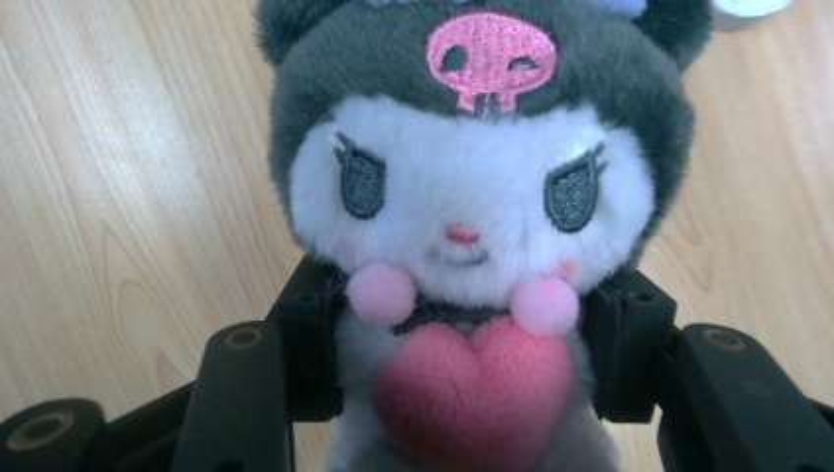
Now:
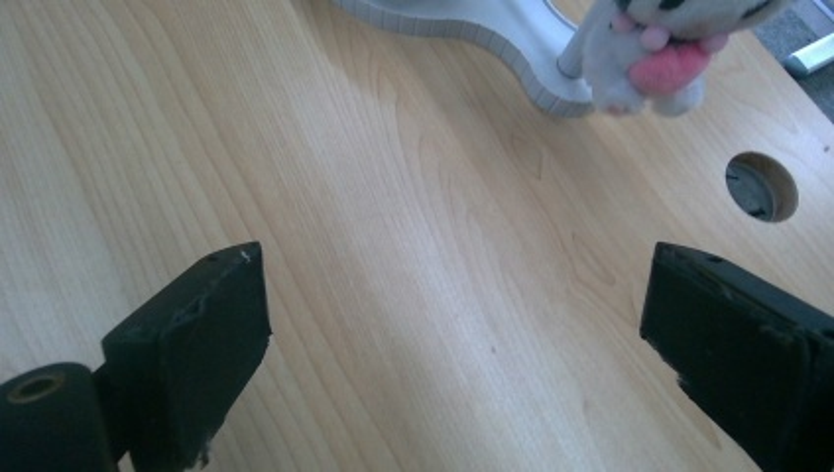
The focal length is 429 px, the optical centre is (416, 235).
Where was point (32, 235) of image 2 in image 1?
[114, 108]
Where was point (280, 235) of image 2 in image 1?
hidden
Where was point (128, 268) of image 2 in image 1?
[204, 155]
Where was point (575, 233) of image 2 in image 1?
hidden
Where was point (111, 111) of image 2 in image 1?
out of view
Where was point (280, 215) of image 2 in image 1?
hidden
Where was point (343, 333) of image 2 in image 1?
hidden
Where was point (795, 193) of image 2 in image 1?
out of view
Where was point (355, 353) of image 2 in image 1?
hidden
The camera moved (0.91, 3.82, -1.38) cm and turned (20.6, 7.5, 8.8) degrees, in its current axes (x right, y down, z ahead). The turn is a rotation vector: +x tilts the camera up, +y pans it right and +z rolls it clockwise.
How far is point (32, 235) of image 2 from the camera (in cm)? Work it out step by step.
Match in image 1: (114, 108)
Lens distortion: small
Without the rotation = (114, 108) rotated by (-20.6, -7.5, -8.8) degrees = (24, 316)
Parallax in y = 316 - 235 = 81 px
Pixels from centre = 316 - 235 = 81 px
Depth = (focal length * move down - pixels from centre * move ahead) / parallax = (429 * 3.82 - 81 * (-1.38)) / 81 = (1638.78 - (-111.78)) / 81 = 1750.56 / 81 = 21.6 cm
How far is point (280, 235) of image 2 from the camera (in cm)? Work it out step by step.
Match in image 1: hidden, so can't triangulate
Depth: about 22.9 cm
